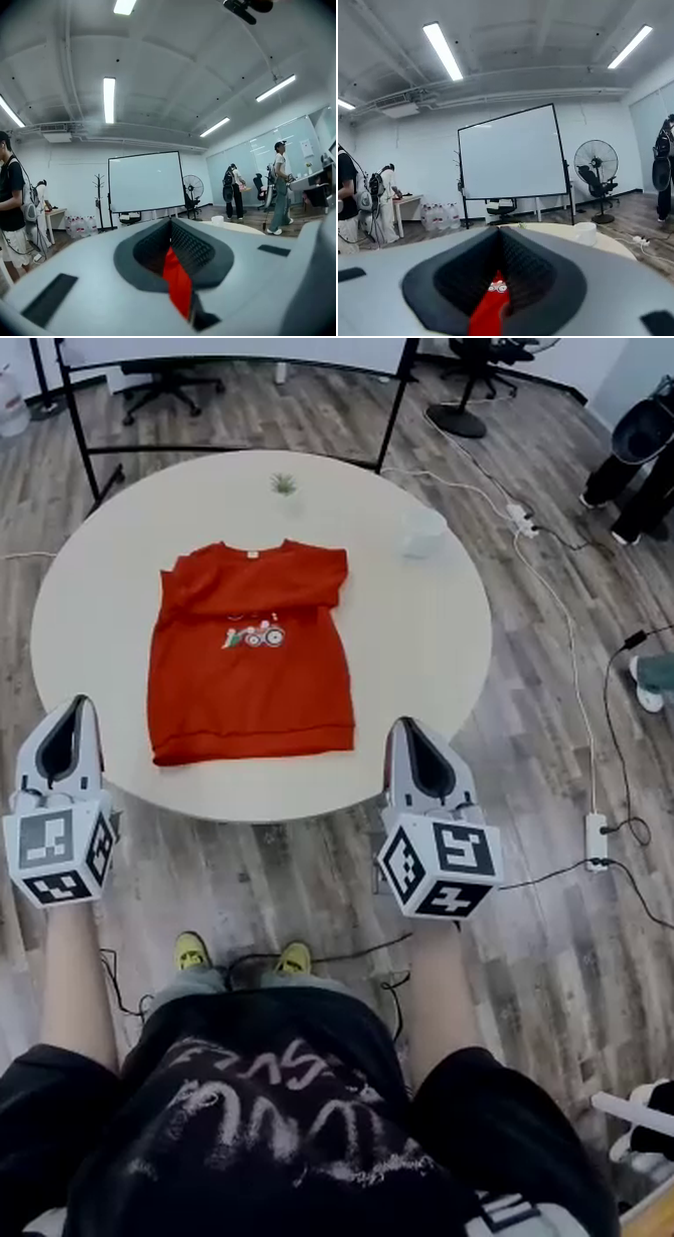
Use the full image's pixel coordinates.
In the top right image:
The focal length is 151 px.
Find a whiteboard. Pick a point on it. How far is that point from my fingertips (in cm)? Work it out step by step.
Where the fingertips would meet: at (490, 224), depth: about 10.7 cm
Whiteboard: at (514, 153), depth: about 156.3 cm
Ahead = object depth - fingertip depth = 156.3 - 10.7 = 145.6 cm
Right of the fingertips: about 15.6 cm
Down from the fingertips: about -5.0 cm
Total distance = sqrt(ahead^2 + right^2 + down^2) = sqrt(145.6^2 + 15.6^2 + (-5.0)^2) = 146.5 cm
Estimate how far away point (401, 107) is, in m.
3.106
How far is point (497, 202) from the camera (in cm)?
283.3
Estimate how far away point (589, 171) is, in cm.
296.7
